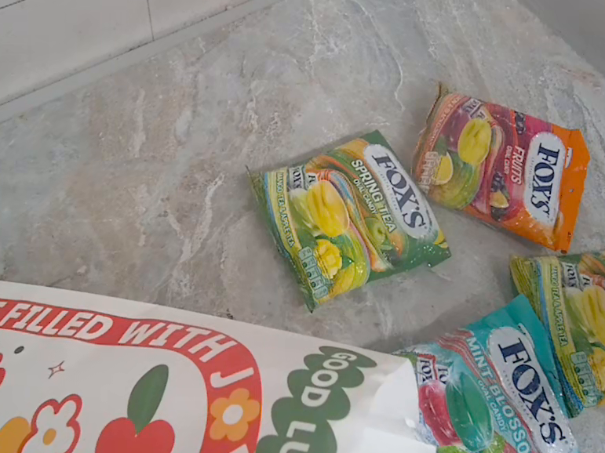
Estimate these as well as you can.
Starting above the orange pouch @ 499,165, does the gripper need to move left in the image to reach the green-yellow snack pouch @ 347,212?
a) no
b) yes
b) yes

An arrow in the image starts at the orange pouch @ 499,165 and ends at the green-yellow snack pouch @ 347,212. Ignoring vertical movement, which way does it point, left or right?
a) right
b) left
b) left

